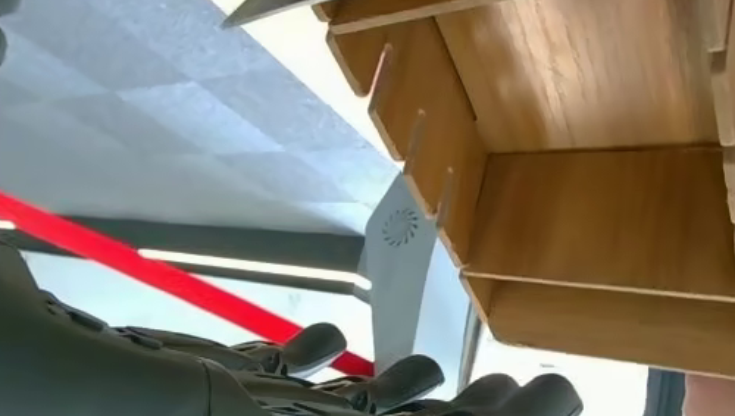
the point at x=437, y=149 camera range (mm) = 217
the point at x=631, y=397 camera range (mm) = 3235
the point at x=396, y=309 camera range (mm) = 1314
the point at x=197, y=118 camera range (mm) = 2571
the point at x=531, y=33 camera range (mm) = 199
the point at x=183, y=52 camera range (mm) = 2080
